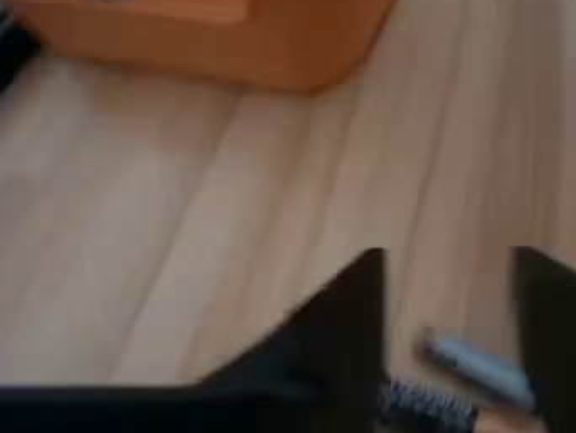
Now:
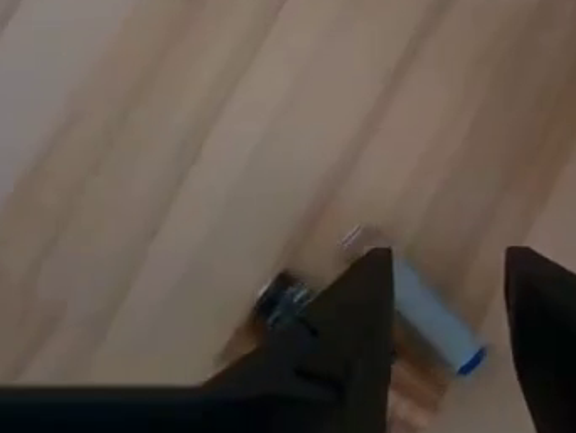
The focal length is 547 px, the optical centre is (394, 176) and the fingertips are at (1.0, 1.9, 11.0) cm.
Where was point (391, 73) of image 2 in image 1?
[408, 227]
